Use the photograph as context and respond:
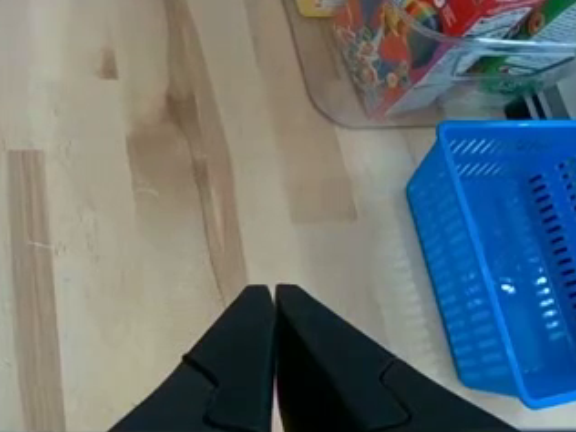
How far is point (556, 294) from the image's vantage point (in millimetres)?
389

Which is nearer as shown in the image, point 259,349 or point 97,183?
point 259,349

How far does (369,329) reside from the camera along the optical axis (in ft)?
1.110

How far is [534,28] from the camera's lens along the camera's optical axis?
13.15 inches

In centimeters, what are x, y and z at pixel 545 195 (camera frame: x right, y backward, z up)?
(16.4, -39.8, 1.3)

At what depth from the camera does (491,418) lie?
0.063 m

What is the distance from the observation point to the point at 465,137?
13.69 inches

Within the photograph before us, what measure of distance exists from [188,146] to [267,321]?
0.853 feet

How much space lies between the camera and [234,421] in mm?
60

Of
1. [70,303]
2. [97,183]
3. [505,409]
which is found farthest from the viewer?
[505,409]

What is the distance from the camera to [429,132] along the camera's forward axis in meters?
0.411

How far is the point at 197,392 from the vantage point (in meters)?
0.066

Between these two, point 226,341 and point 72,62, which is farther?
point 72,62

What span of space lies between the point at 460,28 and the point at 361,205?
113mm

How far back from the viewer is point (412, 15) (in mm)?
338

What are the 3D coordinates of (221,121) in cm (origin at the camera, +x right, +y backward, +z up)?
(-4.0, -35.1, 5.6)

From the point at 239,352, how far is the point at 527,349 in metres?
0.337

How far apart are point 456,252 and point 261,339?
26.8cm

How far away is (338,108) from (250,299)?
11.92 inches

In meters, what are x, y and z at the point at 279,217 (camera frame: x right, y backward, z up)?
(-0.006, -0.342, -0.001)

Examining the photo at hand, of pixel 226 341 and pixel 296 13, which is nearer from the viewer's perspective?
pixel 226 341

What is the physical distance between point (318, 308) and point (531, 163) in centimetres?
34.3

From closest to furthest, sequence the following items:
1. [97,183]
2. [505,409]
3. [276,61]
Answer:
1. [97,183]
2. [505,409]
3. [276,61]
